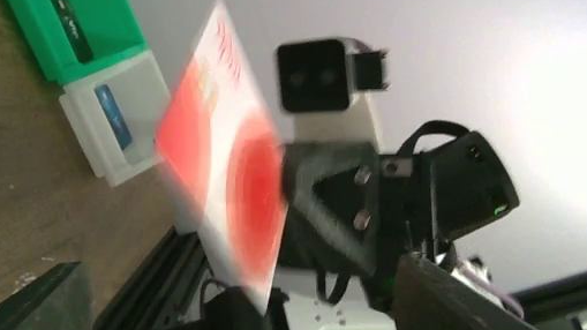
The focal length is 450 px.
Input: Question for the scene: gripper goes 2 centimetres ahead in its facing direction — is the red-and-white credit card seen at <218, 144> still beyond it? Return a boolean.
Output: true
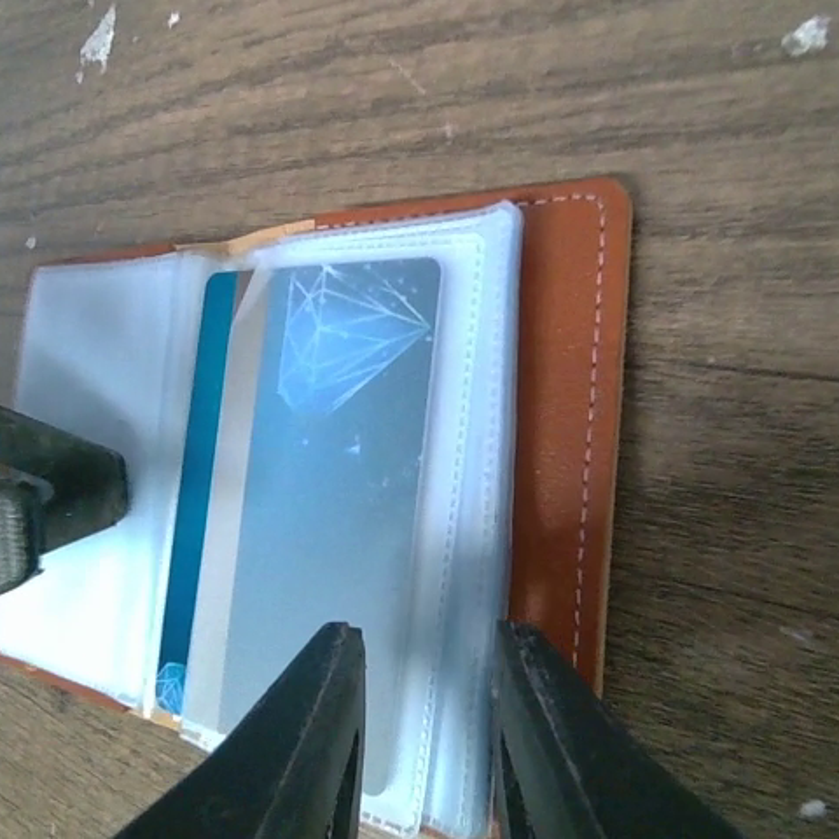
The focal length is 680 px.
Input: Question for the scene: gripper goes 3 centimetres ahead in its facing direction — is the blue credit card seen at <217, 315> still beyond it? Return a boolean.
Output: true
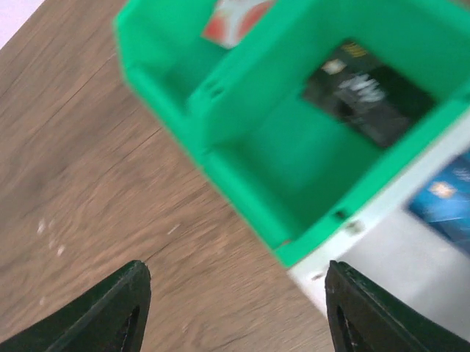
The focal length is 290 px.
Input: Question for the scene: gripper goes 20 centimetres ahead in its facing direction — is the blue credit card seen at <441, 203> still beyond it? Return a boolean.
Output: false
